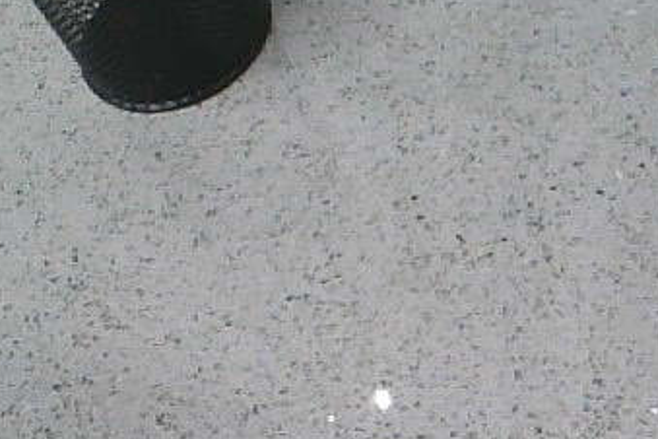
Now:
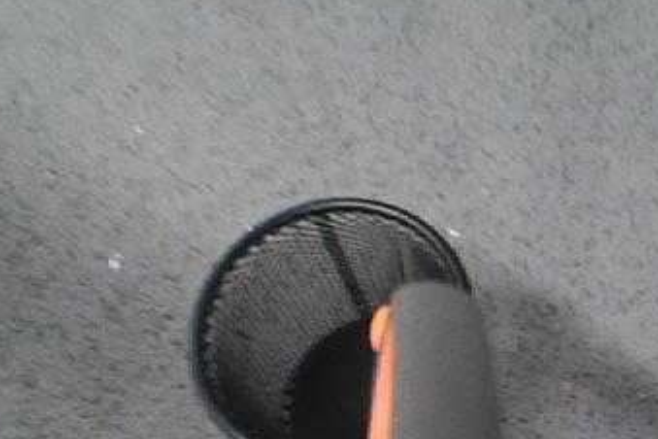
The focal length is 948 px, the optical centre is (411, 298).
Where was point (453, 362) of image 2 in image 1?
moved
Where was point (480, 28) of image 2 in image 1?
out of view
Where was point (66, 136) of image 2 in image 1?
out of view
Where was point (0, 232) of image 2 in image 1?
out of view
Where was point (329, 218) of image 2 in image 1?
out of view
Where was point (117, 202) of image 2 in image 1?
out of view
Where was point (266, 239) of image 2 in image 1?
out of view
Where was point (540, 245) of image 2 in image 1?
out of view
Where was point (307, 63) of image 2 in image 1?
out of view
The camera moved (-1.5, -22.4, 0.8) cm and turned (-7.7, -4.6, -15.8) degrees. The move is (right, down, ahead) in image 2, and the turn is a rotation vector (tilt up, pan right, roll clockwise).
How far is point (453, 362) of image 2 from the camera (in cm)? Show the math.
In image 1: it moved, so can't triangulate
Estimated depth ≈ 9.2 cm
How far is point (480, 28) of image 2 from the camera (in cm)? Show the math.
In image 1: out of view, so can't triangulate
Estimated depth ≈ 44.4 cm
